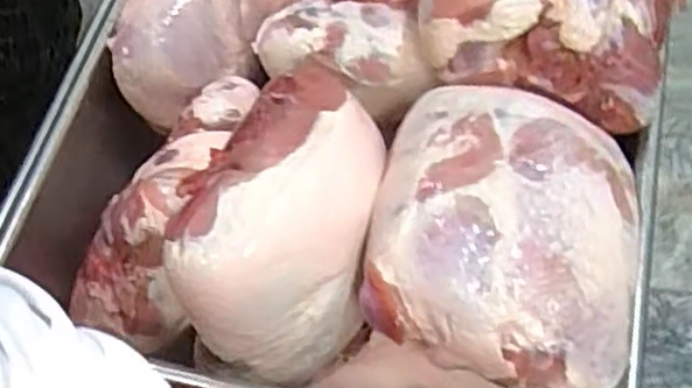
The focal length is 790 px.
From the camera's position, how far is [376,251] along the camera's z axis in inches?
28.03

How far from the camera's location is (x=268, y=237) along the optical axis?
724 millimetres

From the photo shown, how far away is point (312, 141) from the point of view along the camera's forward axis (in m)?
0.736

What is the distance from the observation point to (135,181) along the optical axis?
91.1 cm

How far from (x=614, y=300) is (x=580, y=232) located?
65mm

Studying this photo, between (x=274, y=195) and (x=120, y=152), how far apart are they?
2.058ft

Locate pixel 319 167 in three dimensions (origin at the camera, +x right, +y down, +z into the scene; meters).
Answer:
(-0.026, -0.024, 0.729)

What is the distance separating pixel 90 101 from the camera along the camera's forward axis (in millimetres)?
1153

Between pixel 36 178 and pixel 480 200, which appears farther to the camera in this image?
pixel 36 178

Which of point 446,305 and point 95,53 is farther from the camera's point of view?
point 95,53

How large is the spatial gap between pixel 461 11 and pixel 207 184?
303 millimetres

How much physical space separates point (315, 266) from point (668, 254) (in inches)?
38.24

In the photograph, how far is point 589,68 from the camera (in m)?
0.801

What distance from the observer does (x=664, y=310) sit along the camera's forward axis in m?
1.443

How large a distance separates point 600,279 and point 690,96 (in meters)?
1.048

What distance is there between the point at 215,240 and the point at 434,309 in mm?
208

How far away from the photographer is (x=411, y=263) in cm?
69.9

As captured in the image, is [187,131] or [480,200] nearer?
[480,200]

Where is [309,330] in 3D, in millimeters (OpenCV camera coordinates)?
(-37, 135, 772)

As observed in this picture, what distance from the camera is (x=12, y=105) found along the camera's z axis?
4.574ft

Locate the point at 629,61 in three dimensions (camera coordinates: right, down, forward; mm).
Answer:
(272, -128, 795)

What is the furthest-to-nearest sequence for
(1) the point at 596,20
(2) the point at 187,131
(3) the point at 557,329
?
(2) the point at 187,131
(1) the point at 596,20
(3) the point at 557,329

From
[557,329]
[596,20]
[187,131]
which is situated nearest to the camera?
[557,329]
